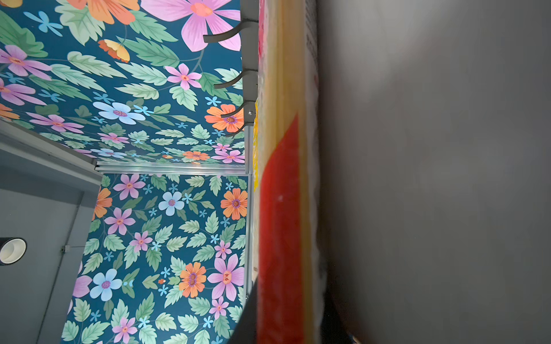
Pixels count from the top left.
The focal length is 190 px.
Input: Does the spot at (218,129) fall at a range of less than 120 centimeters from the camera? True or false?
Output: true
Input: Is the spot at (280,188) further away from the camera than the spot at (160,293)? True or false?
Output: false
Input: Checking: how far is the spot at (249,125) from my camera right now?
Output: 44.2 centimeters
